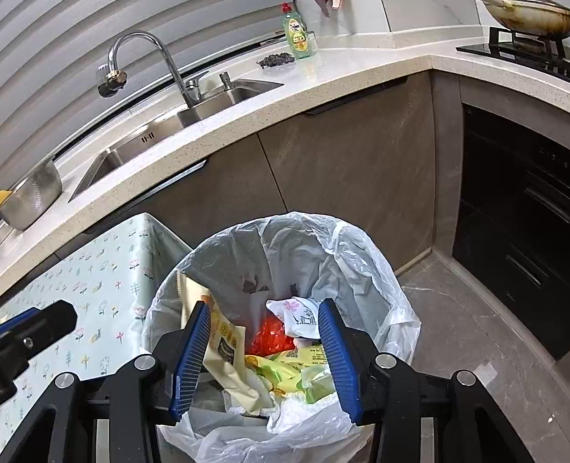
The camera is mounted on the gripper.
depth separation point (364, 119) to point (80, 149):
22.1 centimetres
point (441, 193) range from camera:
82.0 centimetres
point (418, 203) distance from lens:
82.7 centimetres
